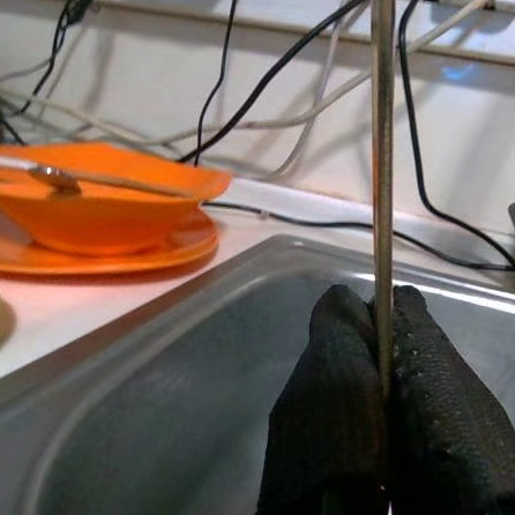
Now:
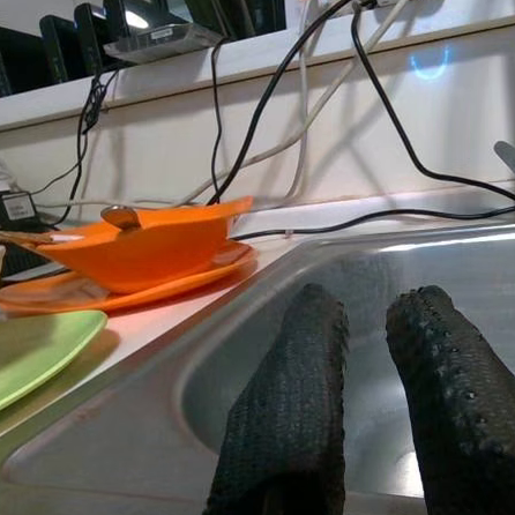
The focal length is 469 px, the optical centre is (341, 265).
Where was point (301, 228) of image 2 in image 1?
[280, 213]
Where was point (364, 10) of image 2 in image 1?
[421, 1]
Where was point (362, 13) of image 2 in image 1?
[418, 2]
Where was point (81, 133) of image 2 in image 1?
[60, 26]
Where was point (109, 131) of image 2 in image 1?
[96, 31]
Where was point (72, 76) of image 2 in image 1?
out of view
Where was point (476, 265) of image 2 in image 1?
[448, 321]
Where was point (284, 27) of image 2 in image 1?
out of view
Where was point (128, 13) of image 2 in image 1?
out of view
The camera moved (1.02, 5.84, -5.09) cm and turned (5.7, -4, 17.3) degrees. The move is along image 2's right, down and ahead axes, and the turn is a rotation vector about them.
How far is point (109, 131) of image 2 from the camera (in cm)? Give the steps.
Same point in image 1: (96, 31)
Lens distortion: small
Without the rotation = (96, 31) rotated by (-5.7, 4, -17.3) degrees = (96, 165)
Parallax in y = 165 − 131 = 34 px
Pixels from centre = 165 − 265 = -100 px
Depth = (focal length × move down − pixels from centre × move ahead) ÷ parallax = (469 × 5.84 − (-100) × (-5.09)) ÷ 34 = (2738.96 − 509) ÷ 34 = 2229.96 ÷ 34 = 65.6 cm
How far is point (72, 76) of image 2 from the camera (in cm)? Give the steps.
Same point in image 1: out of view, so can't triangulate
Estimated depth ≈ 70.6 cm
